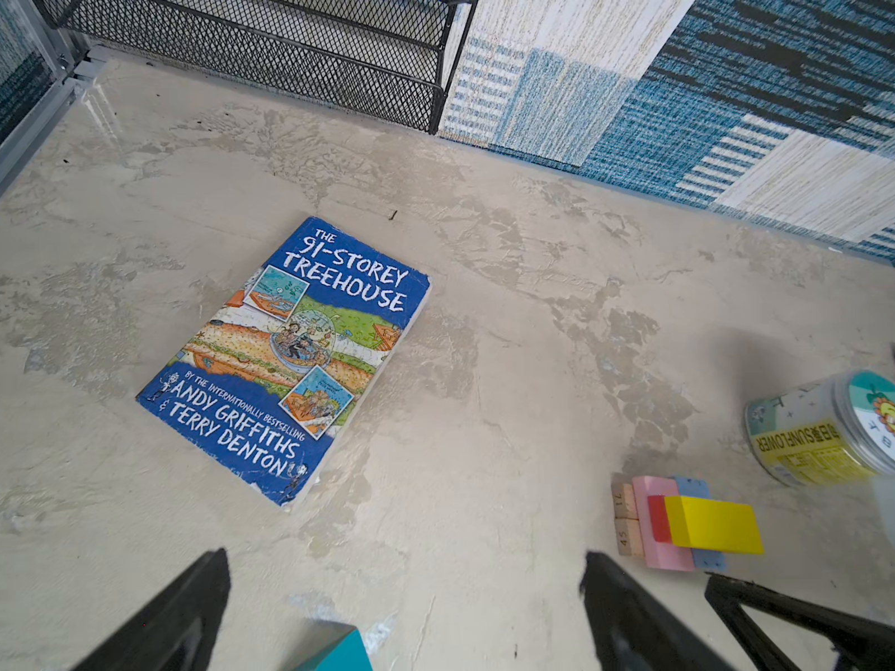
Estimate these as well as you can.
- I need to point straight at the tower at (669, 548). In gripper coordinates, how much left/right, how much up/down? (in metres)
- 0.197m right, 0.175m down.
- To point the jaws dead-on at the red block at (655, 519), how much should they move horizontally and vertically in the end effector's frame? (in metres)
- 0.189m right, 0.159m down.
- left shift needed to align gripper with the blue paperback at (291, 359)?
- Yes.
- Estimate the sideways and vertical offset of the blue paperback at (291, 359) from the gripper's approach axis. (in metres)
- 0.083m left, 0.060m down.
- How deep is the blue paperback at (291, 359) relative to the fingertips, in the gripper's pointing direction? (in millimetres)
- 179mm.
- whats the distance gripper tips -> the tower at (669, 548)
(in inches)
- 11.3in.
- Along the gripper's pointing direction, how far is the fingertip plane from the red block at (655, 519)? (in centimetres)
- 12.6cm.
